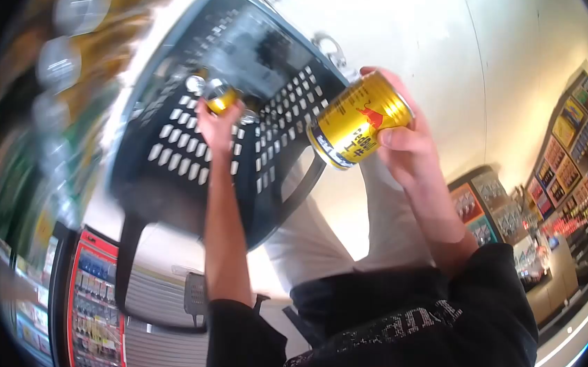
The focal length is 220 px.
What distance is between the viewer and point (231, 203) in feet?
1.274

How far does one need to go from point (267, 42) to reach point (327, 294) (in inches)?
31.17

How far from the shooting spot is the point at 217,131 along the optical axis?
0.396 metres

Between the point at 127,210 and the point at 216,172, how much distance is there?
227 mm

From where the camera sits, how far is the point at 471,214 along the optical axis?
1.395m

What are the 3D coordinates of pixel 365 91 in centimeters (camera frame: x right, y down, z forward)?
(5.9, -7.6, 15.9)

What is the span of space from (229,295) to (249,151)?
0.487 m

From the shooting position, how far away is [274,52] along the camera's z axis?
66.6 centimetres

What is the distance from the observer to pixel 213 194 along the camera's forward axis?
377 mm

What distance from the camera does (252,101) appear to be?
2.604 feet

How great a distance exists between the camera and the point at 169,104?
0.526m

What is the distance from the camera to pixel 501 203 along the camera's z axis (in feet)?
3.959

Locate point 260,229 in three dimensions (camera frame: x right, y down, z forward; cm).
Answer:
(-8.2, 11.4, 52.0)

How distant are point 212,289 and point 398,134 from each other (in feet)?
1.126

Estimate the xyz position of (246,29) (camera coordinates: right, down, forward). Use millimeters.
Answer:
(-169, -524, 583)

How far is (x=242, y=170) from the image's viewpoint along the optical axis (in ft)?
2.134
